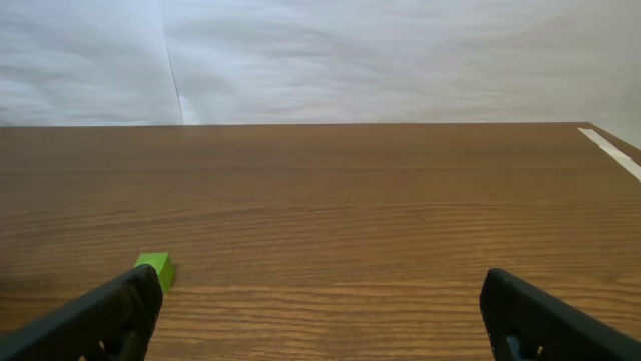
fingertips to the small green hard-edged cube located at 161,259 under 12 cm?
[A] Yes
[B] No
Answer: [B] No
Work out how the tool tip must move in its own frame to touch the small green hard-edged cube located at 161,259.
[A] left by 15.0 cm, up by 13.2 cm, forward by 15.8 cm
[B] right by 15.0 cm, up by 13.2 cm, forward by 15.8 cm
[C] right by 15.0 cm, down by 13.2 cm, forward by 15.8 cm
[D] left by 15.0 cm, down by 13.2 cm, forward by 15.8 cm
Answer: [D] left by 15.0 cm, down by 13.2 cm, forward by 15.8 cm
